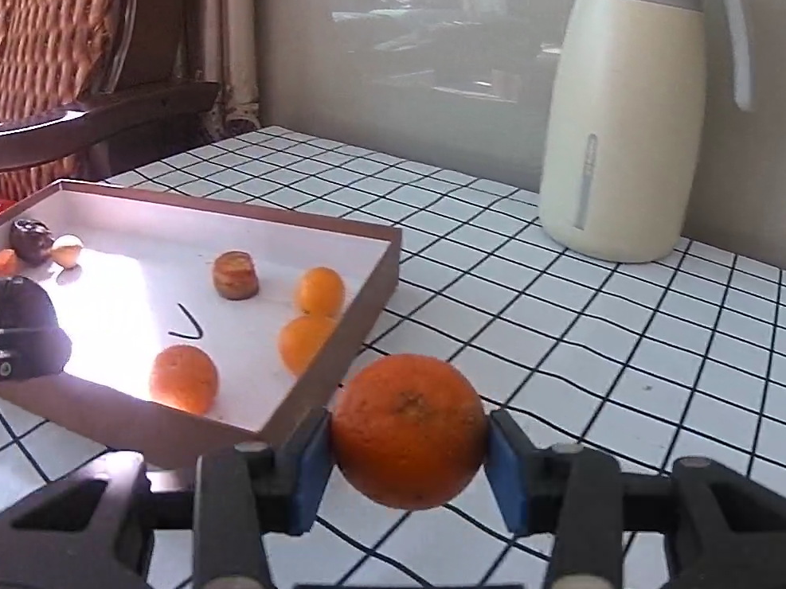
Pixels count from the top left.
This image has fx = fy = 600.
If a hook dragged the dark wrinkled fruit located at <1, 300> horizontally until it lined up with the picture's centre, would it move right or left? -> Right.
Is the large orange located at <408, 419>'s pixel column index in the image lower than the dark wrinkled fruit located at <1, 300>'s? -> No.
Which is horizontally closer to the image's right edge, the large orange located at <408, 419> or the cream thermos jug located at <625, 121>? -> The cream thermos jug.
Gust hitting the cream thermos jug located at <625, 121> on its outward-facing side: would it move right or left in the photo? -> Left.
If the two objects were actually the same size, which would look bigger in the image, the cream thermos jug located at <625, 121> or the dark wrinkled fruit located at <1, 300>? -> The dark wrinkled fruit.
